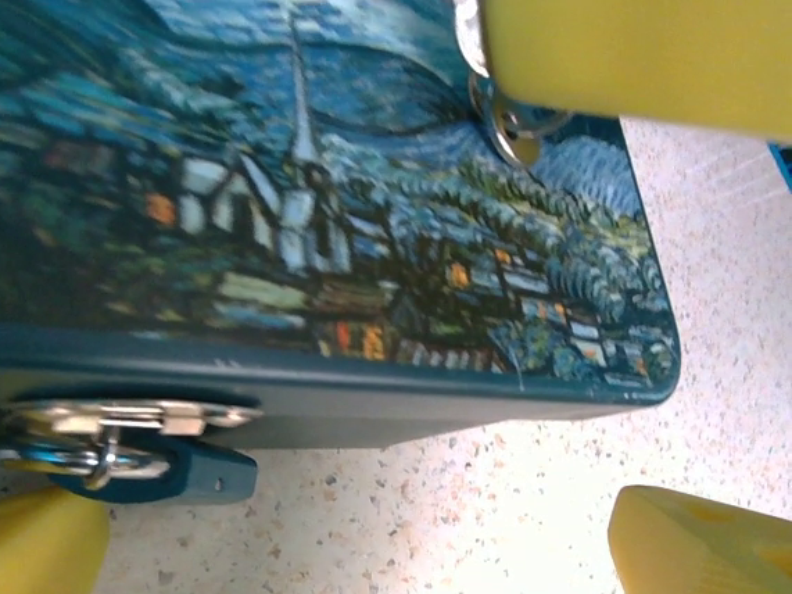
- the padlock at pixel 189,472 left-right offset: 2.4 cm left
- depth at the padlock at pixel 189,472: 7.9 cm
